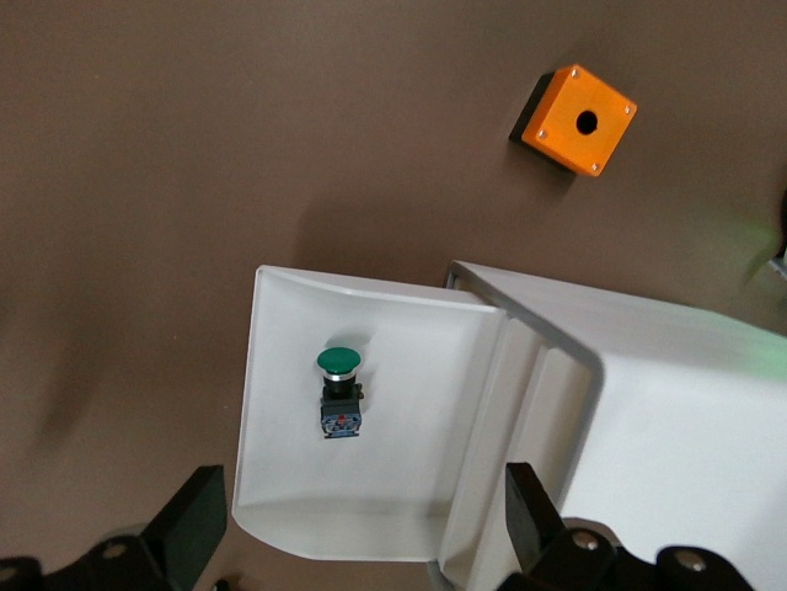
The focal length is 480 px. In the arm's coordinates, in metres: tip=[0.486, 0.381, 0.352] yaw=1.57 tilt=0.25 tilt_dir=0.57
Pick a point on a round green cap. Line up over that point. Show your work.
Round green cap: pixel (340, 360)
Going straight down, the gripper lands at: (340, 286)
Error right in the picture ≈ -0.003 m
Error up in the picture ≈ -0.076 m
Picture right, in the arm's axes = (cos(yaw), sin(yaw)) = (cos(1.57), sin(1.57)) = (0.001, 1.000)
Picture up, in the arm's axes = (-sin(yaw), cos(yaw)) = (-1.000, 0.001)
Move = error right × picture right + error up × picture up = -0.003 × (0.001, 1.000) + (-0.076) × (-1.000, 0.001) = (0.076, -0.003) m
Goal = tip + move = (0.486, 0.381) + (0.076, -0.003) = (0.562, 0.378) m
Length of the move = √(0.076² + (-0.003)²) = 0.076 m
Lined up already (within 0.02 m)? 0.076 ≥ 0.02, so no
